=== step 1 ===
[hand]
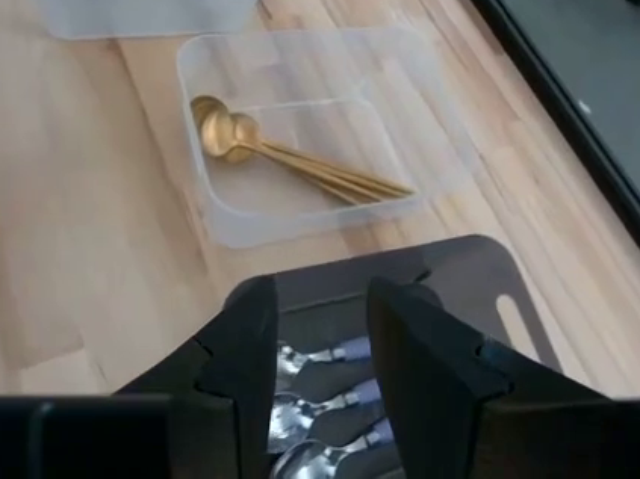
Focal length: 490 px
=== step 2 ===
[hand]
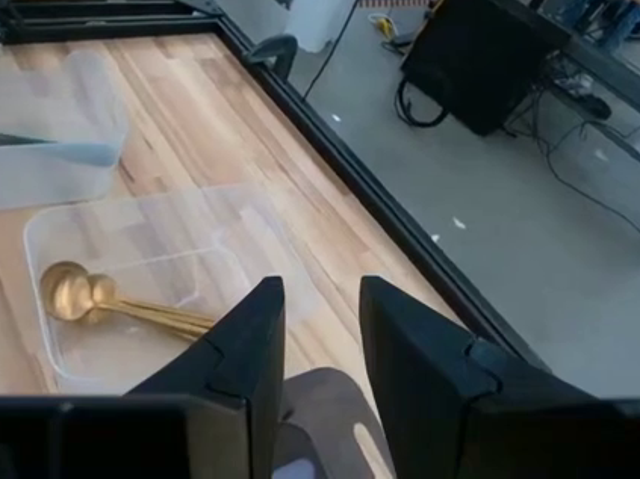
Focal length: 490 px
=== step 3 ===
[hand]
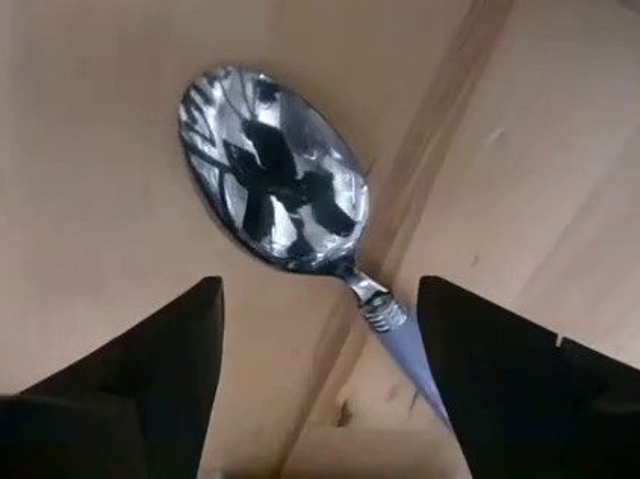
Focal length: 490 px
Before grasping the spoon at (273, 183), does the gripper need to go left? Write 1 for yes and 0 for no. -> 1
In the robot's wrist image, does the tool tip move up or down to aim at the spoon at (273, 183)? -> up
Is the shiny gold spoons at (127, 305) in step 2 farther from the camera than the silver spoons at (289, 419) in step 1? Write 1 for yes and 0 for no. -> 1
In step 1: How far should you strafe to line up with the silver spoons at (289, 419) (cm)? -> 0.6 centimetres to the left
